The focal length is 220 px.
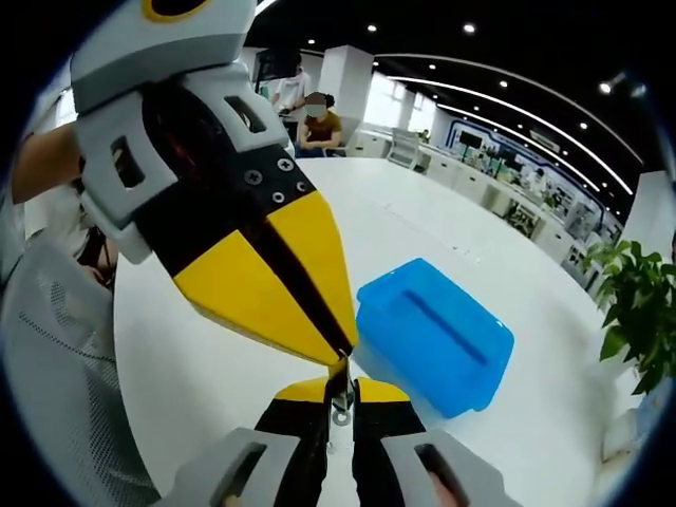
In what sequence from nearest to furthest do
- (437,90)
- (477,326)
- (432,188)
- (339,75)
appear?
(477,326)
(432,188)
(339,75)
(437,90)

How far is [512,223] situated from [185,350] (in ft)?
16.360

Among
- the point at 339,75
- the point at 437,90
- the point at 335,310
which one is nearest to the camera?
the point at 335,310

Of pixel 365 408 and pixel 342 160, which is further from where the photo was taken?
pixel 342 160

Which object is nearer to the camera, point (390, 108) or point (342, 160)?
point (342, 160)

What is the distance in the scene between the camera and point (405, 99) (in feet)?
13.717

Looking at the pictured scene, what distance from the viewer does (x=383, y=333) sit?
208 millimetres

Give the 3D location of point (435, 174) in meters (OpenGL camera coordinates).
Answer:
(1.165, 1.136, -2.401)

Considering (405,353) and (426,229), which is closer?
(405,353)

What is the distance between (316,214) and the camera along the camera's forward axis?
6.3 cm

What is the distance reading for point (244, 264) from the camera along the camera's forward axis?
0.049 meters

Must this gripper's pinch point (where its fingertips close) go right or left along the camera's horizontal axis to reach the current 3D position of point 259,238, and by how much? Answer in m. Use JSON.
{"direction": "left", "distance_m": 0.028}

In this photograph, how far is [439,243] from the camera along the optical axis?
0.448 meters

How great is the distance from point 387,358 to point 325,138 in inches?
87.21

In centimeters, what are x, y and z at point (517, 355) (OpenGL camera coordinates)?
(26.7, -13.4, -23.9)

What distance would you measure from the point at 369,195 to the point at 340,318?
1.873ft

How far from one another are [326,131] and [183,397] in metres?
2.291

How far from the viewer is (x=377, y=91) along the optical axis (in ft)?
12.214

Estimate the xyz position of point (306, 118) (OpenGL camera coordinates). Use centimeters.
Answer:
(-34.5, 150.1, -187.9)

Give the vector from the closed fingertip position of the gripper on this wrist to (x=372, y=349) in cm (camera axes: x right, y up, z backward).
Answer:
(3.0, -2.7, -10.2)

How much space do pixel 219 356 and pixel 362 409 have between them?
6.90 inches

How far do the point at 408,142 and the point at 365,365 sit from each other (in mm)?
3108

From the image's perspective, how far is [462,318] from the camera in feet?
0.814

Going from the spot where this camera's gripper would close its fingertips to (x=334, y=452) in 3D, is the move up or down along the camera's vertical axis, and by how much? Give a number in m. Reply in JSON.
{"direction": "down", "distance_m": 0.092}

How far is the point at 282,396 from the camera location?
77mm

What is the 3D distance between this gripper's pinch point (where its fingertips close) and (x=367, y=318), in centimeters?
9.9

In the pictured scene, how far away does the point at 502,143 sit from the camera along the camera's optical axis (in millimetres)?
3754
